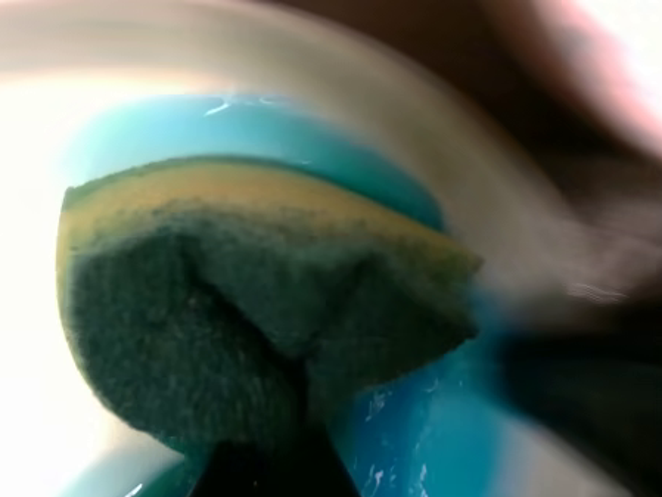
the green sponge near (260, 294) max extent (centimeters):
8
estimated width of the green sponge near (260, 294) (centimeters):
5
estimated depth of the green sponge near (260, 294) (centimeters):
9
